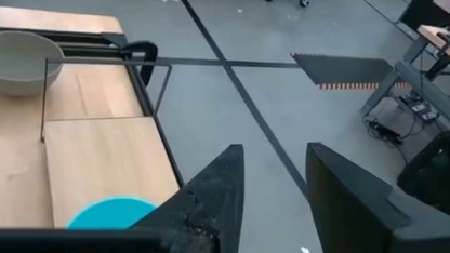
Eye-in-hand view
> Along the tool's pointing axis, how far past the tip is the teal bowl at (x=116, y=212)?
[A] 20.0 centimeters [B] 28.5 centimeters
B
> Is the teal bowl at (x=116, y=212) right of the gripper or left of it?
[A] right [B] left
B
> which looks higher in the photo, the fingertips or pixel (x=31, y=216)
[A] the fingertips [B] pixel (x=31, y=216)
A
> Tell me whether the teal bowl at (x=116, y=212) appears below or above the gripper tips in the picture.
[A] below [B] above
A
